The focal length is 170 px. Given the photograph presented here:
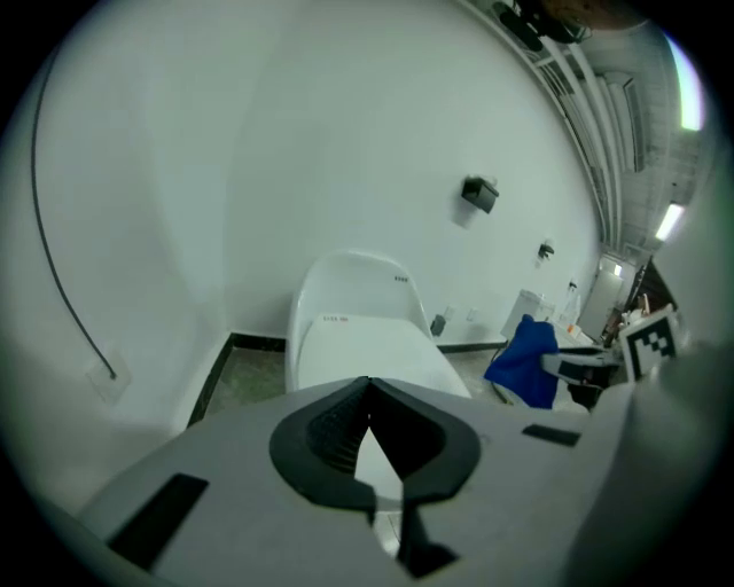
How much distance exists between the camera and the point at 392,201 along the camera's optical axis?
0.710 metres

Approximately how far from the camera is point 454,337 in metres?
1.230

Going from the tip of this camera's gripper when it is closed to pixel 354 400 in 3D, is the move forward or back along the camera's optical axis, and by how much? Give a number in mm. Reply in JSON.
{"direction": "back", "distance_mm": 24}

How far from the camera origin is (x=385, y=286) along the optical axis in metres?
0.552

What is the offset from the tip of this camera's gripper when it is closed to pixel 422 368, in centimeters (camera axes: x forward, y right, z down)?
(26.7, 12.4, 12.6)

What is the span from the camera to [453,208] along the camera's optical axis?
2.612ft

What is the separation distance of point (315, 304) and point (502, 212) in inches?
48.56

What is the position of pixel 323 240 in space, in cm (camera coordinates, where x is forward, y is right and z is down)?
(70.2, -17.9, -22.1)

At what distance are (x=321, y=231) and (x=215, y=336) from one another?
0.659 m

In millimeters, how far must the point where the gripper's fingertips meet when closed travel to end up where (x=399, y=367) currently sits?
284

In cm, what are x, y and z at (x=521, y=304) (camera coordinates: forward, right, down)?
(88.3, 98.3, 7.6)

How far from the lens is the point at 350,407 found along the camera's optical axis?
8.1 centimetres

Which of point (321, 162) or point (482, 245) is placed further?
point (482, 245)

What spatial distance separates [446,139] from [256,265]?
1066 millimetres

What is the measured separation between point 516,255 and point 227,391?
6.335 ft

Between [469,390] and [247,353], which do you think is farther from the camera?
[469,390]

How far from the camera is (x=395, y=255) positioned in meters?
0.820

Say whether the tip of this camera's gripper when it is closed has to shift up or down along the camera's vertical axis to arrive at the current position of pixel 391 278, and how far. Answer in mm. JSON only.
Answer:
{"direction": "up", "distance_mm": 101}

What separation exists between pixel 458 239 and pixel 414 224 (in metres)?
0.298

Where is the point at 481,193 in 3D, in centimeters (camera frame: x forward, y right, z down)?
(69.3, 56.5, -49.2)

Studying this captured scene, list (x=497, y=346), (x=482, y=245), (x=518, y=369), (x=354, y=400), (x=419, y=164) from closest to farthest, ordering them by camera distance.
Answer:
(x=354, y=400) → (x=518, y=369) → (x=419, y=164) → (x=482, y=245) → (x=497, y=346)

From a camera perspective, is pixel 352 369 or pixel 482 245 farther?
pixel 482 245

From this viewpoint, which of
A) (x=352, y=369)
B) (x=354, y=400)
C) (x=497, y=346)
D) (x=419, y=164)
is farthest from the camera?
(x=497, y=346)

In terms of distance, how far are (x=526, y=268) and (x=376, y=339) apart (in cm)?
158.9

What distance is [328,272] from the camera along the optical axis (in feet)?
1.534

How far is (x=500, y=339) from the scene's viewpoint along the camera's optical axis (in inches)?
58.33

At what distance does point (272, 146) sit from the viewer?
488 mm
